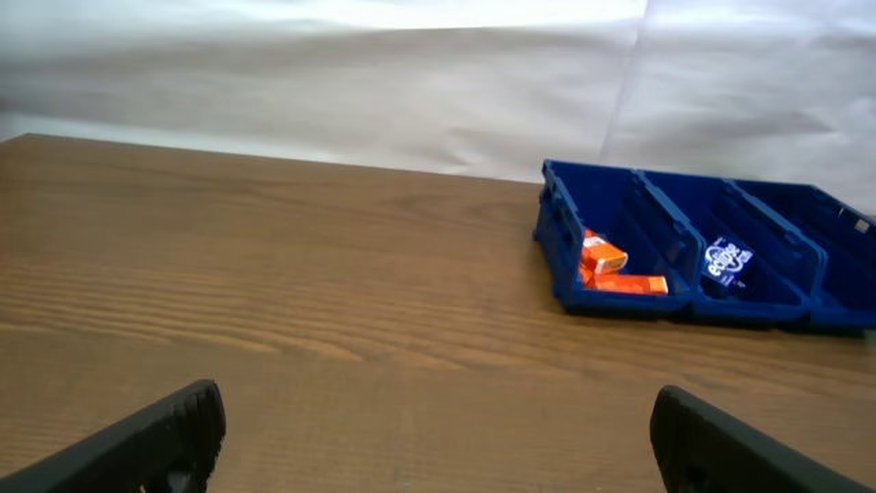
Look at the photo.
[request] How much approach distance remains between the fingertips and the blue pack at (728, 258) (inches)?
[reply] 11.4
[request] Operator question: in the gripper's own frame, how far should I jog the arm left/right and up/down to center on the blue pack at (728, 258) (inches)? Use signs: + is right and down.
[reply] [+9.7, +4.2]
